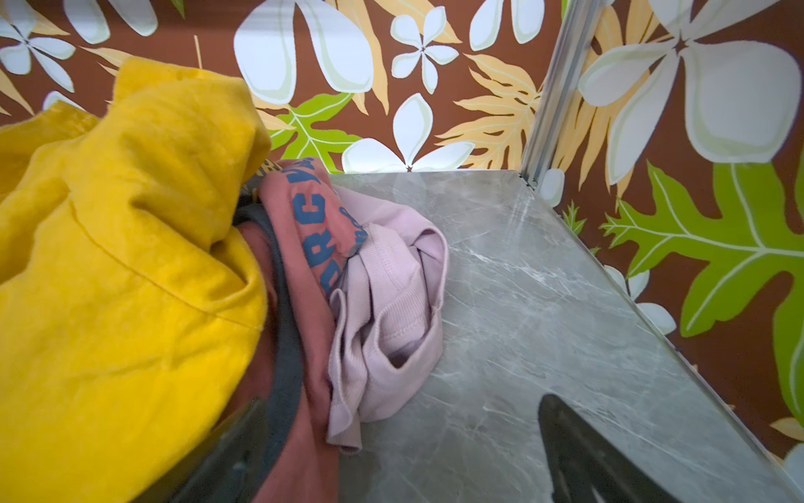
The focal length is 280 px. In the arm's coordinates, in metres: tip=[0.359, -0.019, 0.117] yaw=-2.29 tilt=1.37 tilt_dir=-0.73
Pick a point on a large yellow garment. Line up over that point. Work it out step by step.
Large yellow garment: at (132, 287)
Spot straight below the gripper: (395, 502)
Offset right in the image ≈ -0.086 m
Offset up in the image ≈ 0.023 m
Image right, in the arm's axes = (cos(yaw), sin(yaw)) = (cos(-2.29), sin(-2.29)) = (-0.659, -0.752)
Image up, in the arm's axes = (-sin(yaw), cos(yaw)) = (0.752, -0.659)
Move = offset right * image right + offset up * image up = -0.086 * (-0.659, -0.752) + 0.023 * (0.752, -0.659) = (0.074, 0.050) m
Target = tip + move = (0.359, -0.019) + (0.074, 0.050) = (0.433, 0.031) m
Length of the move = sqrt(0.074^2 + 0.050^2) = 0.089 m
Lined up to begin with (within 0.02 m)? 0.089 >= 0.02, so no
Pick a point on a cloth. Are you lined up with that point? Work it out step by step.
Cloth: at (403, 317)
Spot straight below the gripper: (395, 502)
Offset right in the image ≈ 0.004 m
Offset up in the image ≈ 0.068 m
Image right, in the arm's axes = (cos(yaw), sin(yaw)) = (cos(-2.29), sin(-2.29)) = (-0.659, -0.752)
Image up, in the arm's axes = (-sin(yaw), cos(yaw)) = (0.752, -0.659)
Move = offset right * image right + offset up * image up = 0.004 * (-0.659, -0.752) + 0.068 * (0.752, -0.659) = (0.049, -0.048) m
Target = tip + move = (0.359, -0.019) + (0.049, -0.048) = (0.408, -0.067) m
Length of the move = sqrt(0.049^2 + (-0.048)^2) = 0.069 m
Lined up (within 0.02 m)? 0.069 >= 0.02, so no
